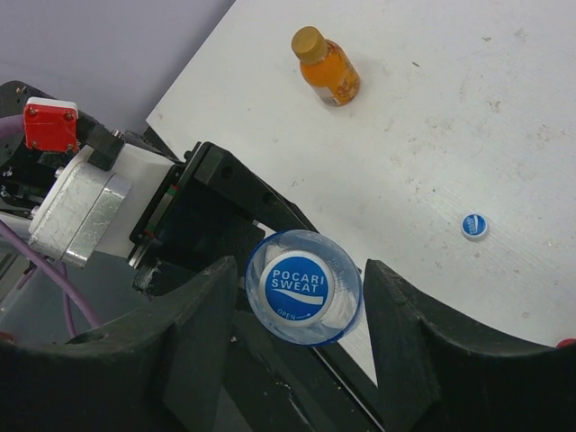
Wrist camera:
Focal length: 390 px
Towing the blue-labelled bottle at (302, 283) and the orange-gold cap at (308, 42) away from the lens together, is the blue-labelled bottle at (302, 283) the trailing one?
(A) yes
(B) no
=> (A)
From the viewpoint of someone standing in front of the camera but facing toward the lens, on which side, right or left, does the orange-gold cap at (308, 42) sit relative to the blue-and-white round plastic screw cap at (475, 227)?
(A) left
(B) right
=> (B)
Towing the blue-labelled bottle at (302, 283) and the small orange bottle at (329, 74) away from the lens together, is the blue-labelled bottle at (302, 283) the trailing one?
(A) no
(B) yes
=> (B)
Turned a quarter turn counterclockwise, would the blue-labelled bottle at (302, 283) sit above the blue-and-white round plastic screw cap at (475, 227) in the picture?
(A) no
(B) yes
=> (A)
